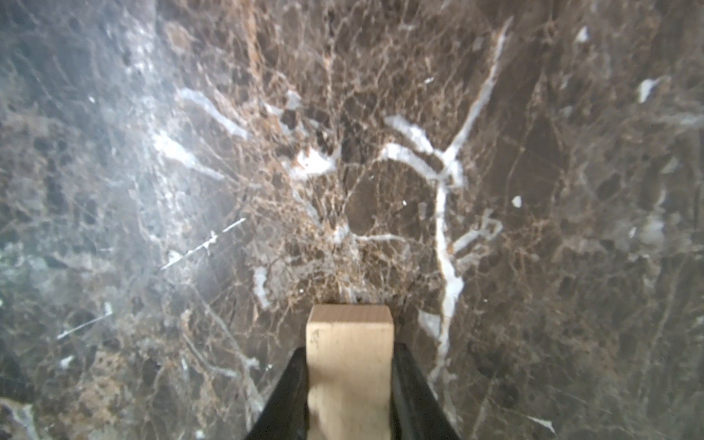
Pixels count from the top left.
From where this photo was taken, how far away is the spot at (253,24), in inches? Just the number.
Answer:
3.0
Between the spot at (479,210) and the spot at (513,414), which is at greater depth?
Answer:
spot at (513,414)
So how far away from us is the spot at (162,179) in this picture, in inches? Just the number.
Answer:
3.3
How far is the spot at (385,373) from me, looking through this camera, in inches? Just the number.
Answer:
3.3
